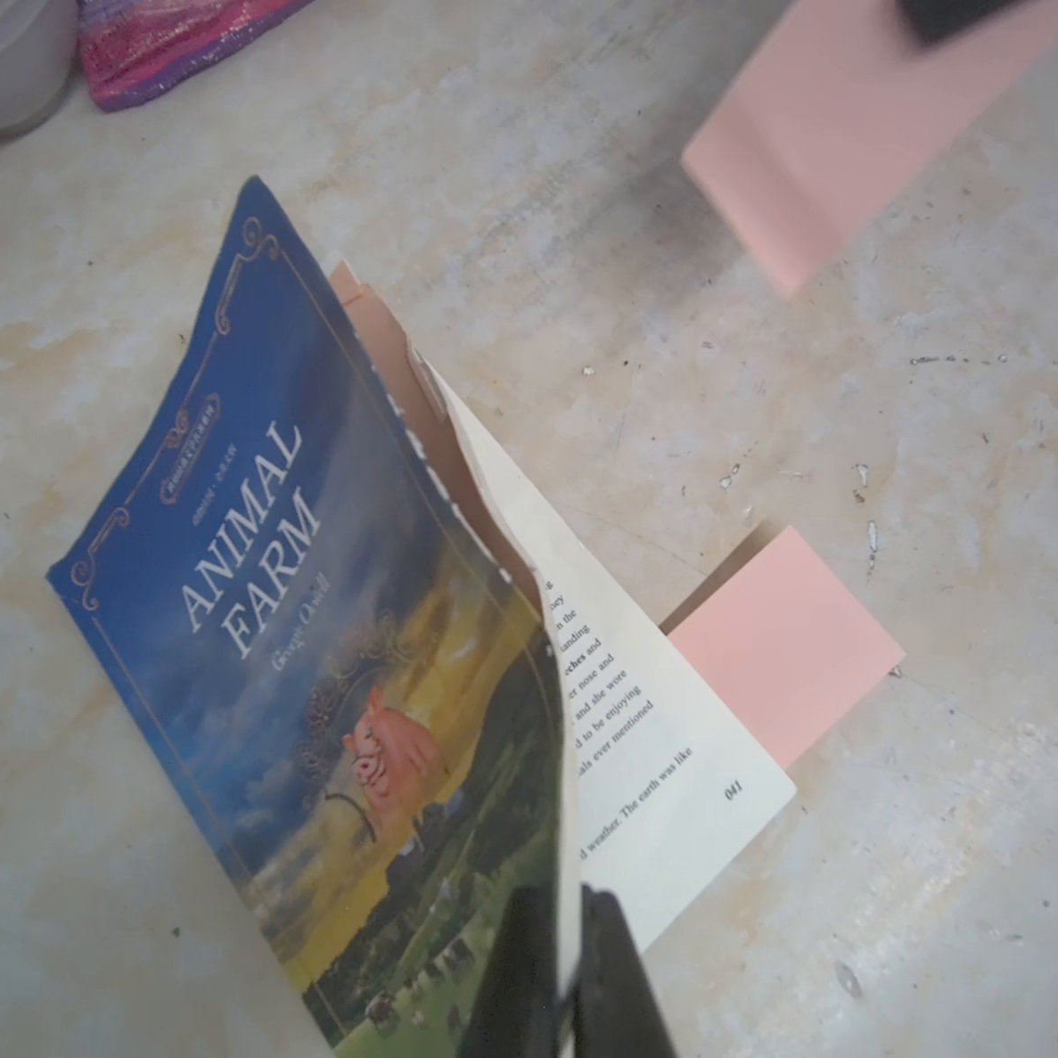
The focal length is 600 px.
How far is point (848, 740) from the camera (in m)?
0.178
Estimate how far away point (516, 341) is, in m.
0.215
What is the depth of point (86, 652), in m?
0.195
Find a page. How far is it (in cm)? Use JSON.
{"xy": [681, 785], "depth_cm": 17.7}
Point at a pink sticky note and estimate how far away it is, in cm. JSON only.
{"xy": [788, 648], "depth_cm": 18.5}
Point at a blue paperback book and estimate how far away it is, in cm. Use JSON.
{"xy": [319, 643], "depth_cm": 15.0}
